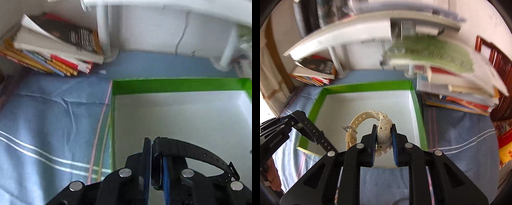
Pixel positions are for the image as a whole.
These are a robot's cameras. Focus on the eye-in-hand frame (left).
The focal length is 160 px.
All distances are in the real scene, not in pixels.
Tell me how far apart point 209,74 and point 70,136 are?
1.213 feet

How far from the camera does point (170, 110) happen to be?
29.2 cm

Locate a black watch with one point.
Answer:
(196,155)

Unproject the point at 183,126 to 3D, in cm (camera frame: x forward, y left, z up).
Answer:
(26.8, -10.2, -4.3)

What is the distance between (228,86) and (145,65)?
0.724 ft

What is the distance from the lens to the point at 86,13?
1.287 feet

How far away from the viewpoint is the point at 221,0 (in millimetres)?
101

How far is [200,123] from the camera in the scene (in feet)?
0.884

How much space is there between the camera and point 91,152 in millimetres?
246

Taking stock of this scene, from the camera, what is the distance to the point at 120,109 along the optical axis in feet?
0.943

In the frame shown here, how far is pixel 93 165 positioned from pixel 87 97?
0.466ft

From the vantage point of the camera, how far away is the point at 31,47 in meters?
0.270

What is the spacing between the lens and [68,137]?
0.265 metres

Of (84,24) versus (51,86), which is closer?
(51,86)

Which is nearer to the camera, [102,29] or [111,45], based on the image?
[102,29]

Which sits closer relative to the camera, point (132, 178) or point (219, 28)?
point (132, 178)

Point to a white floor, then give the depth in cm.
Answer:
[180, 116], 28.2 cm

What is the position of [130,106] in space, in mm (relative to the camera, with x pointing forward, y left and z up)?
(288, -7, -6)

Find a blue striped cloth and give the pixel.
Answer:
(33,129)

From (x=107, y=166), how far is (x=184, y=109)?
17.8 cm
